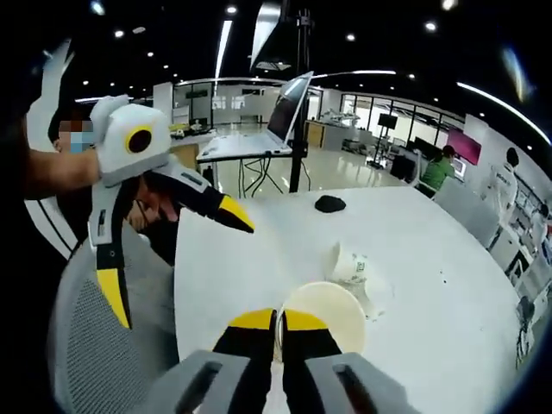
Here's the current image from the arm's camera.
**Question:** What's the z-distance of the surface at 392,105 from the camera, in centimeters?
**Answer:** 360

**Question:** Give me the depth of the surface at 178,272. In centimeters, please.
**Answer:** 31

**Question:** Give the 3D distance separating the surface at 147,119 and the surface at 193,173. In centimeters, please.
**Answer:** 9

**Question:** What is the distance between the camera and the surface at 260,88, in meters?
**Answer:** 4.63

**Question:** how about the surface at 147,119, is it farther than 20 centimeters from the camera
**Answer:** no

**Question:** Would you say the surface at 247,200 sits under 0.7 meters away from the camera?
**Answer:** yes

